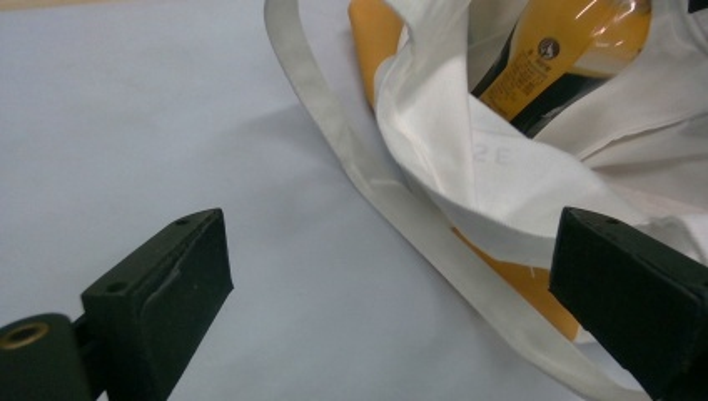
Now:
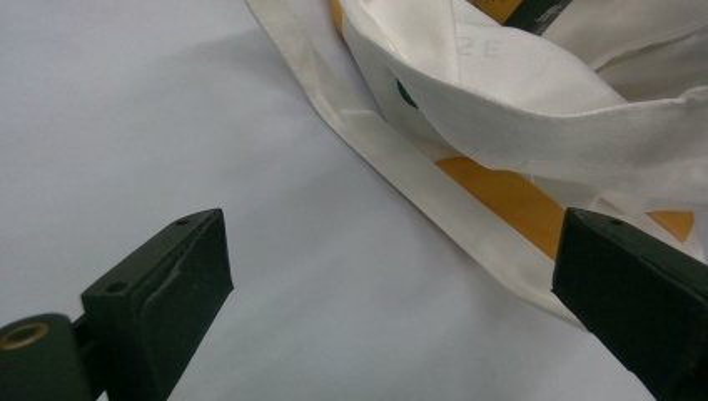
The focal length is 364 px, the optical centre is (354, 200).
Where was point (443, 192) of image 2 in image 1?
[459, 258]
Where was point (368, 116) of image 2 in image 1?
[395, 186]
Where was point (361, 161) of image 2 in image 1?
[388, 225]
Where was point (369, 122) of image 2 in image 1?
[396, 192]
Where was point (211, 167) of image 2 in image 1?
[262, 232]
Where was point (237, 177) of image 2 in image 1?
[284, 241]
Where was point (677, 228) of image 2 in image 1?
hidden
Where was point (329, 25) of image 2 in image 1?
[362, 99]
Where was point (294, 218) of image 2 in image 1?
[331, 277]
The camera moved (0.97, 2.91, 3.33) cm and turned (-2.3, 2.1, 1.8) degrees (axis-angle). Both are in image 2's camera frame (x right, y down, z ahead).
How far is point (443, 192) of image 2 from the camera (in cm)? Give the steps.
In image 1: (459, 258)
Lens distortion: small
Corrected for the turn = (459, 258) rotated by (2.3, -2.1, -1.8) degrees = (446, 240)
Disparity in y = 240 - 192 = 48 px
Pixels from centre = 240 - 200 = 40 px
Depth = (focal length * move down - pixels from centre * move ahead) / disparity = (364 * 2.91 - 40 * 3.33) / 48 = (1059.24 - 133.2) / 48 = 926.04 / 48 = 19.3 cm
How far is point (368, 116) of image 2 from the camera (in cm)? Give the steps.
In image 1: (395, 186)
Lens distortion: small
Corrected for the turn = (395, 186) rotated by (2.3, -2.1, -1.8) degrees = (381, 170)
Disparity in y = 170 - 116 = 54 px
Pixels from centre = 170 - 200 = -30 px
Depth = (focal length * move down - pixels from centre * move ahead) / disparity = (364 * 2.91 - (-30) * 3.33) / 54 = (1059.24 - (-99.9)) / 54 = 1159.14 / 54 = 21.5 cm
